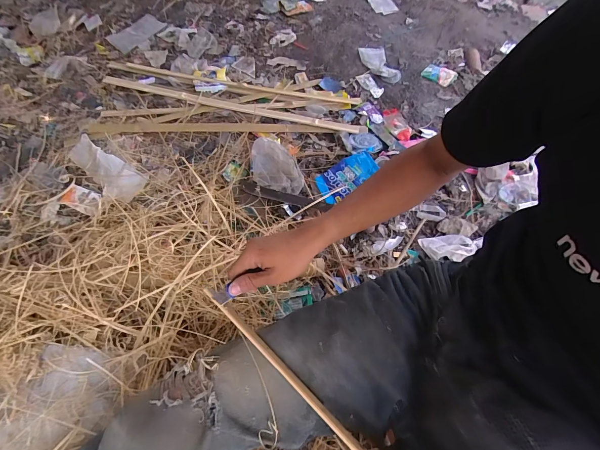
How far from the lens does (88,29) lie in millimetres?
1241

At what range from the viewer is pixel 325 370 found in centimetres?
36.7

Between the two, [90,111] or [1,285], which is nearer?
[1,285]

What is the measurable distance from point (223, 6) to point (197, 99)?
645mm

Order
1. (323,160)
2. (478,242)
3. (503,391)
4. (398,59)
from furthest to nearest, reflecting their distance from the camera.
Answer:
1. (398,59)
2. (323,160)
3. (478,242)
4. (503,391)

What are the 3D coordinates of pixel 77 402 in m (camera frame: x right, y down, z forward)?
(-0.365, 0.292, 0.481)

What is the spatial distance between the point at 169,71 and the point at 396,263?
1.05 m

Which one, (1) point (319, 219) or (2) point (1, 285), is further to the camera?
(2) point (1, 285)

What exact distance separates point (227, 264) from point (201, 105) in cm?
63.4

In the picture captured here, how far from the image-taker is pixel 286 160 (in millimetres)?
871

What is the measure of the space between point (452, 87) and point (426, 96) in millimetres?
125

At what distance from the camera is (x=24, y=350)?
1.613 feet

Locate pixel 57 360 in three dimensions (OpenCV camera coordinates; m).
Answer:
(-0.412, 0.231, 0.498)

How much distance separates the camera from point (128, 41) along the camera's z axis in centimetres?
115.7

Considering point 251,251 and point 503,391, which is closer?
point 503,391

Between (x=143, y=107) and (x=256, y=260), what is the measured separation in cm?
89.3

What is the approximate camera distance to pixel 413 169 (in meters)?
0.44

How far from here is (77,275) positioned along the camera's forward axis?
57.5 cm

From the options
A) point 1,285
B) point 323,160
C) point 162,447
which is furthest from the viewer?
point 323,160

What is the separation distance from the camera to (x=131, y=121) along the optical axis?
964mm

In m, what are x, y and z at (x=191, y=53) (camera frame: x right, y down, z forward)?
(-0.431, -0.681, 1.164)

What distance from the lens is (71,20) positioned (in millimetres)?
1226

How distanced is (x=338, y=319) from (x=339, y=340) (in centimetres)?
3.0
